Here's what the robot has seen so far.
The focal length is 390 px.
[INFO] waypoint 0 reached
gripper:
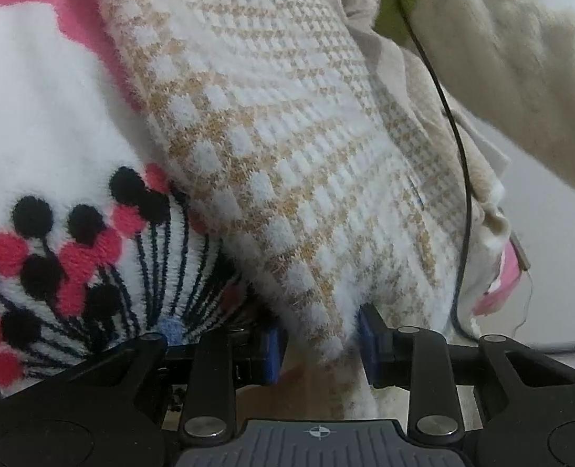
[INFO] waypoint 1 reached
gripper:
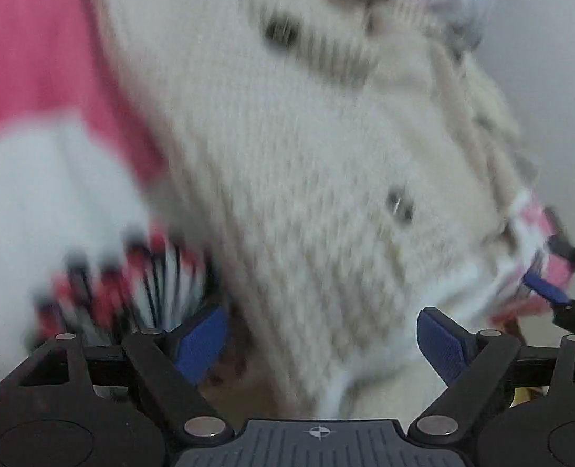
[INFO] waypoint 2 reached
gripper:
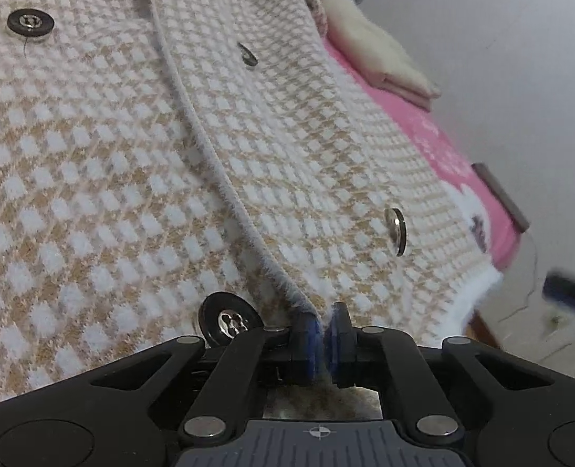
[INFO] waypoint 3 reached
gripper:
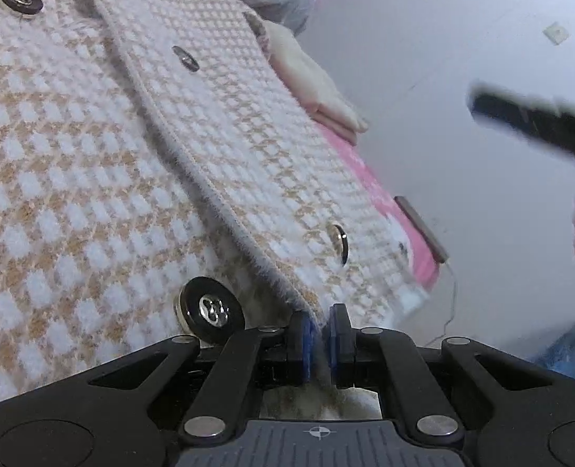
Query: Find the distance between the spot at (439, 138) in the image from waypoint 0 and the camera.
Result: Around 46.9 cm
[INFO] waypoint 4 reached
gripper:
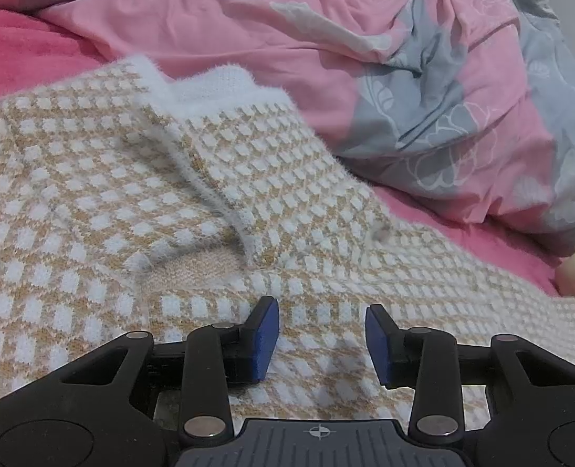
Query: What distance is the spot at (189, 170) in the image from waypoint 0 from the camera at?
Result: Around 10.8 cm
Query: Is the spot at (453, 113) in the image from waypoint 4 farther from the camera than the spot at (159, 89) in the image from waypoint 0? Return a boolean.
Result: True
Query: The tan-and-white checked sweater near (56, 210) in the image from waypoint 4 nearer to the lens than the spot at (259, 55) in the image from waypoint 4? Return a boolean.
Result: True
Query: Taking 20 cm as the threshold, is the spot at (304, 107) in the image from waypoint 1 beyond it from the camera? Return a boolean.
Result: True
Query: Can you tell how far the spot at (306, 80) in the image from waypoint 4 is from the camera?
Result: Around 28.6 cm
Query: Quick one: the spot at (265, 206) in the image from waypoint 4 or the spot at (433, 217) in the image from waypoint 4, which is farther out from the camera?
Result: The spot at (433, 217) in the image from waypoint 4
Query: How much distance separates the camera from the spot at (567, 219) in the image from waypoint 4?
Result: Around 42.0 cm
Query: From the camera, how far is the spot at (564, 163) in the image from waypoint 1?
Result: Around 126.4 cm
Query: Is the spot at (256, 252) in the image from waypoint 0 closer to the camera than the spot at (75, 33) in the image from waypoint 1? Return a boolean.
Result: True
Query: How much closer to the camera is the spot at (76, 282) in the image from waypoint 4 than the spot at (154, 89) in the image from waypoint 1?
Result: 7.5 cm
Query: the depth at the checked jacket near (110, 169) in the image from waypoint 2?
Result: Around 13.3 cm
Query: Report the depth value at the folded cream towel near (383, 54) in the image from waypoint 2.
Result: Around 56.7 cm
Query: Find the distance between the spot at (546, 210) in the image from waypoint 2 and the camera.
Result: Around 118.6 cm
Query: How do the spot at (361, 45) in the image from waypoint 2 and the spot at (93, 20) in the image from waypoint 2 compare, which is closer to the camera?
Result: The spot at (93, 20) in the image from waypoint 2
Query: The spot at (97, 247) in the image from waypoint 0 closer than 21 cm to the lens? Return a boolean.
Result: True
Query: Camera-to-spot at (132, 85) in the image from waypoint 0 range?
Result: Around 10.5 cm
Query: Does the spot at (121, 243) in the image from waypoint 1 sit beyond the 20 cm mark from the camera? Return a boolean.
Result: False
